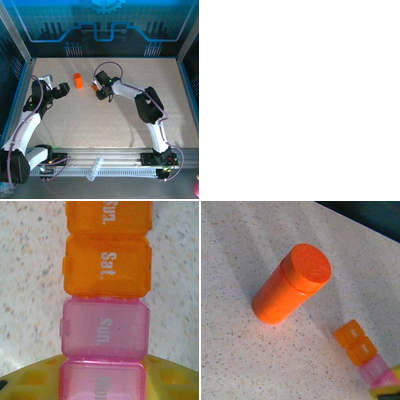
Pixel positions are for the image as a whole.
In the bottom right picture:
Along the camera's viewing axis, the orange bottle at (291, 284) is 0.254 m out.
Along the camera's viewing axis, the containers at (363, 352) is 0.335 m out.
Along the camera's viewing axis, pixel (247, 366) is 0.285 m out.
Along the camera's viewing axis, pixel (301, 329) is 0.352 m out.
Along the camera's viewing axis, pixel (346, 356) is 0.373 m out.
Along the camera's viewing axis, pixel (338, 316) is 0.400 m out.
